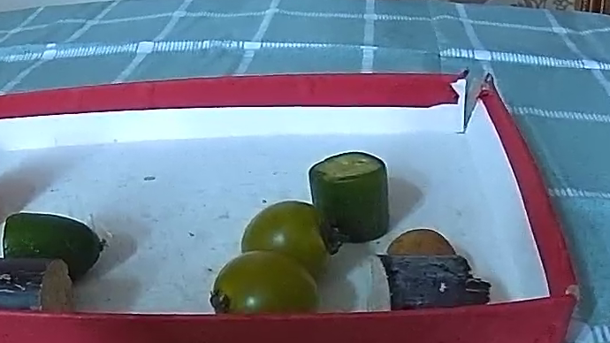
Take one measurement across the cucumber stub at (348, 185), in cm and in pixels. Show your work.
Physical size ≈ 3.8 cm
Edges: (344, 153), (357, 241)
Size in the image = sqrt((357 - 344)^2 + (241 - 153)^2) = 89 px
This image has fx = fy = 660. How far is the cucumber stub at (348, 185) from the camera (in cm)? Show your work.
Depth = focal length * physical size / size in the image = 660 * 3.8 / 89 = 28.2 cm
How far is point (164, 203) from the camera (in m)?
0.308
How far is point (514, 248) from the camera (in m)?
0.264
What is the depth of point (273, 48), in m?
0.495
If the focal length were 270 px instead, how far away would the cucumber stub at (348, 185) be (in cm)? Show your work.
Depth = focal length * physical size / size in the image = 270 * 3.8 / 89 = 11.5 cm
